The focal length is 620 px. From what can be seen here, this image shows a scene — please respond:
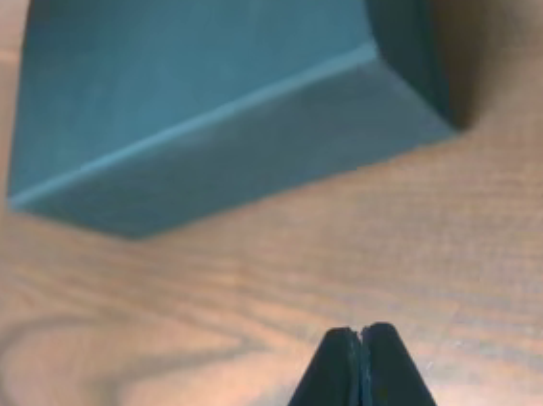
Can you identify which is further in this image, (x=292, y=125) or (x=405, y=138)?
(x=405, y=138)

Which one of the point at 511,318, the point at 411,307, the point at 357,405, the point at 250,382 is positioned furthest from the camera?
the point at 250,382

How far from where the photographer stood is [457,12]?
0.289 metres

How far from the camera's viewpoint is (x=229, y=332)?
1.050 feet

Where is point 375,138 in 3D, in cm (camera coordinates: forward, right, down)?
(26.6, 4.5, -2.8)

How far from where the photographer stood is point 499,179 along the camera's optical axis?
25.6 cm

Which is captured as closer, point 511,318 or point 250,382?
point 511,318

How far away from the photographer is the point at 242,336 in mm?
314

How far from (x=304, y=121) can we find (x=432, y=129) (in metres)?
0.060

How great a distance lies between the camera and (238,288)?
324 mm

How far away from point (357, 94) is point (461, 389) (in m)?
0.123

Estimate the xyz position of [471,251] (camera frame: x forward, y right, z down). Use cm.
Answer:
(25.6, 8.4, 2.1)

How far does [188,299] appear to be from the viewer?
341 millimetres

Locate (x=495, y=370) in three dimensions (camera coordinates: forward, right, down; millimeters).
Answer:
(238, 87, 65)

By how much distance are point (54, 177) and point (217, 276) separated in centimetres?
9.5

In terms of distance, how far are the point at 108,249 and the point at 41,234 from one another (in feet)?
0.226

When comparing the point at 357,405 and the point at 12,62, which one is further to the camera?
the point at 12,62

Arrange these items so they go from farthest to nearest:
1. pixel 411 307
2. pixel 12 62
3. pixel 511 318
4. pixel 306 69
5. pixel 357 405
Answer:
pixel 12 62 > pixel 411 307 > pixel 511 318 > pixel 306 69 > pixel 357 405

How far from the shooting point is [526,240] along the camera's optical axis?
0.797 ft

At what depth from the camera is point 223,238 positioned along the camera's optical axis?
0.339m

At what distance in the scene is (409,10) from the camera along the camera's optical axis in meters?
0.263

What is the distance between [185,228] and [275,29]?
0.155 metres

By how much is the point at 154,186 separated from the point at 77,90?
0.058m
